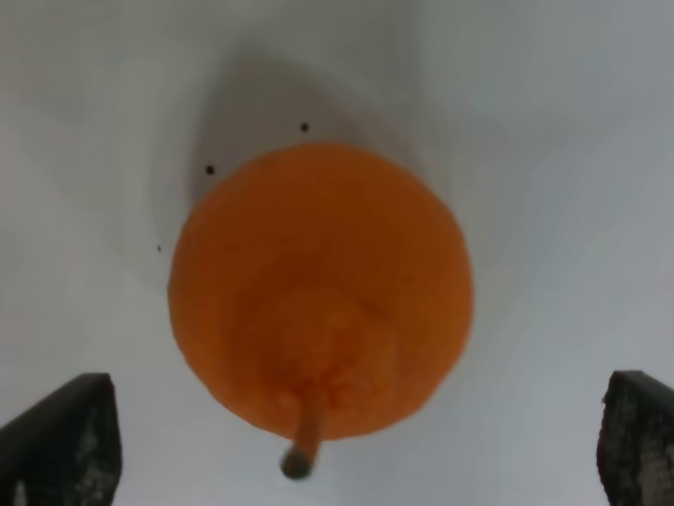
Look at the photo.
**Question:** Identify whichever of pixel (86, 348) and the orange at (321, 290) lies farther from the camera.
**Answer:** Pixel (86, 348), it's more distant.

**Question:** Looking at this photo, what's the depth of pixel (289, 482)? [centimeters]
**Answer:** That's 24 cm.

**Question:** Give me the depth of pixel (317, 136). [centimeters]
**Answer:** Somewhere near 20 cm.

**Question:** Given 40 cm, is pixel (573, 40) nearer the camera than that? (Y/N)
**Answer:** Y

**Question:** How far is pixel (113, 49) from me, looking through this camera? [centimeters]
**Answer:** 20 cm.

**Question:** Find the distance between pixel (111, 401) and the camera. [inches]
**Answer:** Maybe 5 in.

